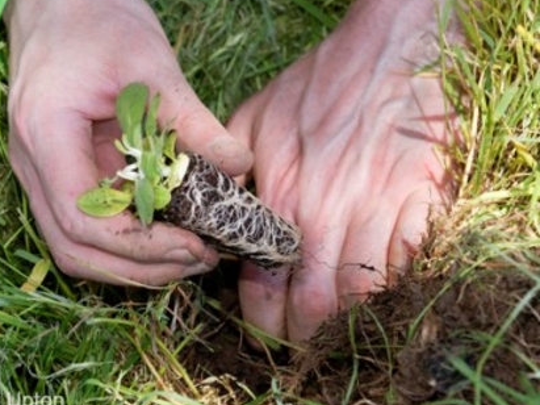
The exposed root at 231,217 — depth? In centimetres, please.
That's 47.5 cm.
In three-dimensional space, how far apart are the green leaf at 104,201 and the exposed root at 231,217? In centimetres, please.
Estimated: 4.5 cm.
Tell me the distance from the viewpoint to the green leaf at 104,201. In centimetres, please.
That's 46.3 cm.
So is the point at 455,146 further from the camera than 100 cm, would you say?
No
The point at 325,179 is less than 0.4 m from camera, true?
No
